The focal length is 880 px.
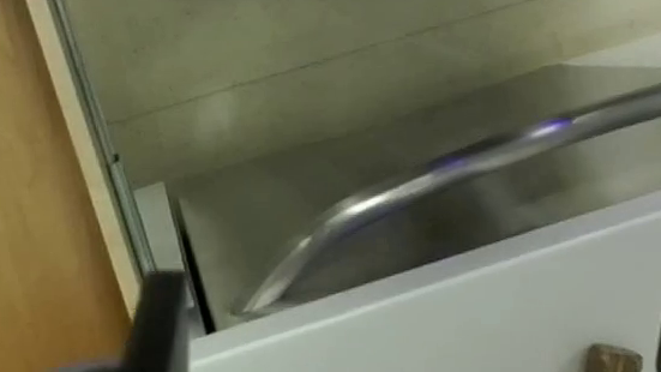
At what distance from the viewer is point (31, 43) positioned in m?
0.63

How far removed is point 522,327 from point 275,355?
0.527ft

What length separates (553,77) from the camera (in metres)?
1.37

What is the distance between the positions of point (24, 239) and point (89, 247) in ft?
0.16

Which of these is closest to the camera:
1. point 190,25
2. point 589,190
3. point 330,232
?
point 330,232

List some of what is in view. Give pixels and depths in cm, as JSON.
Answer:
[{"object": "metal bar", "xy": [563, 133], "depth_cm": 65.2}]

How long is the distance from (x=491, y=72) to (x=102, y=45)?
23.51 inches

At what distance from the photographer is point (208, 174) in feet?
4.18

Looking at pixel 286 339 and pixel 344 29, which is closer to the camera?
pixel 286 339

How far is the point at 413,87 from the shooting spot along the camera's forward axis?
138.2 cm

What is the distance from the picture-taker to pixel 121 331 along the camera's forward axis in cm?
68.1

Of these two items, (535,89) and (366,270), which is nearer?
(366,270)

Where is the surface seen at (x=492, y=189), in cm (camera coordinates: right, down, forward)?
(12.1, 0.3, 67.7)

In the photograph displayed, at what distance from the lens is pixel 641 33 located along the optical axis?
144.0 cm

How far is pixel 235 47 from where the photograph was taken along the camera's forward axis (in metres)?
1.30

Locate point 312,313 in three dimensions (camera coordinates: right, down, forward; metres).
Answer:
(-0.012, 0.081, 0.559)

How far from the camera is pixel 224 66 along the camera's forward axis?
1.30 meters

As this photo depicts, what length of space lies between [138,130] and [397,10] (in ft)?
1.41
